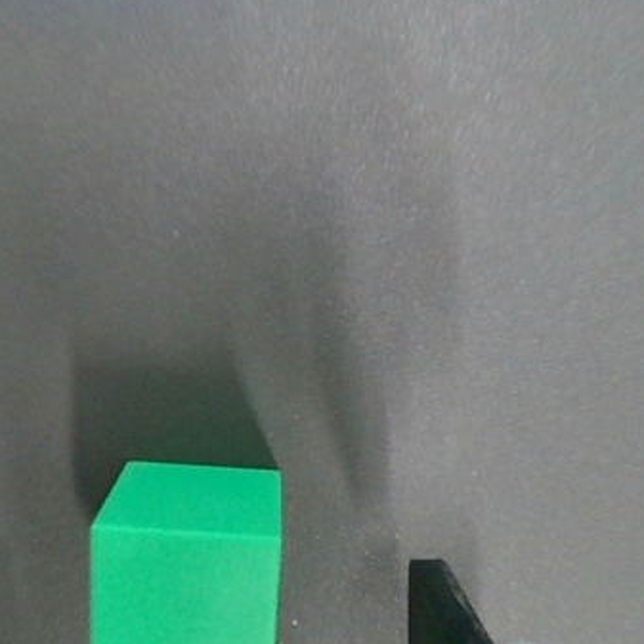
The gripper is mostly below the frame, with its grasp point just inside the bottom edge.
### From the wrist camera view, how far is the green cube from the fingertips? In centimetres, please.
around 3.9 cm

